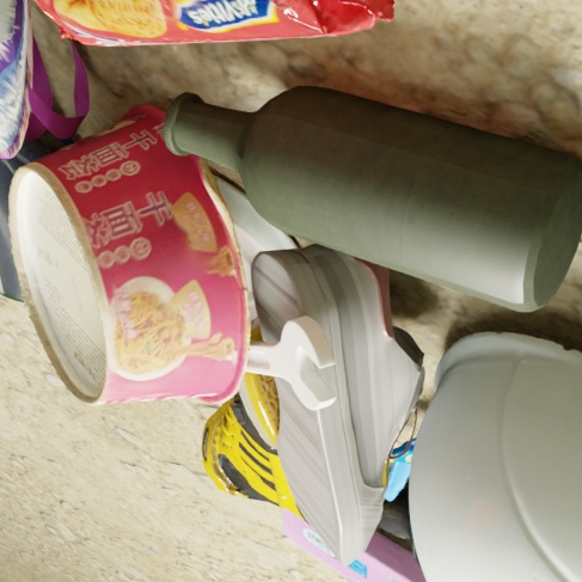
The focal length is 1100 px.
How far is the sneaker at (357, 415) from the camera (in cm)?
65.5
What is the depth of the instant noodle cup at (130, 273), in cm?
62.6
